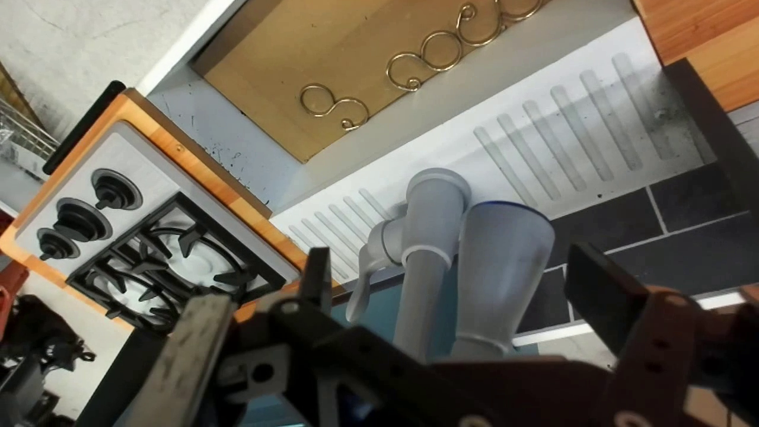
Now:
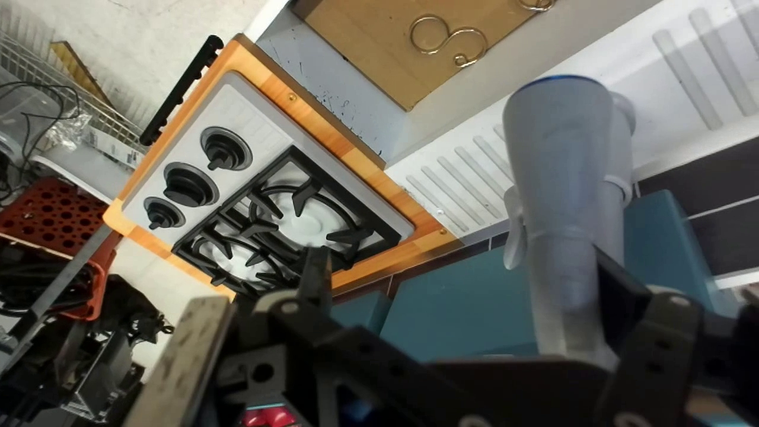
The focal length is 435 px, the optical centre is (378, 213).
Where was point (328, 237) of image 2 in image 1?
[216, 278]
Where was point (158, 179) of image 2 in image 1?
[50, 212]
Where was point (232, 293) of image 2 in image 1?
[130, 326]
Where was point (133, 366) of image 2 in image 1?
[45, 396]
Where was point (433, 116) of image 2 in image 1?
[317, 173]
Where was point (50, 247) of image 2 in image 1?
out of view
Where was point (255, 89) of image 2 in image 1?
[144, 138]
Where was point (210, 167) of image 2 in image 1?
[98, 206]
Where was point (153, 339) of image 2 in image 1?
[70, 366]
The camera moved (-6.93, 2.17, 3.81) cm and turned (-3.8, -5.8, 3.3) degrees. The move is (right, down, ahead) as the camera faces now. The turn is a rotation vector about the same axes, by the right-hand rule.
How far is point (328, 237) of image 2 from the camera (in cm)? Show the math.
In image 1: (216, 278)
Lens distortion: small
Corrected for the turn = (216, 278) rotated by (3.8, 5.8, -3.3) degrees = (269, 255)
Parallax in x = 269 - 328 = -59 px
Pixels from centre = 269 - 378 = -109 px
Depth = (focal length · move right - pixels from centre · move ahead) / parallax = (435 · (-6.93) - (-109) · 3.81) / (-59) = (-3014.55 - (-415.29)) / (-59) = -2599.26 / (-59) = 44.1 cm
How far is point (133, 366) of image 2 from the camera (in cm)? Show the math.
In image 1: (45, 396)
Lens distortion: small
Corrected for the turn = (45, 396) rotated by (3.8, 5.8, -3.3) degrees = (126, 368)
Parallax in x = 126 - 133 = -7 px, too small to triangulate
Depth ≈ 306.8 cm
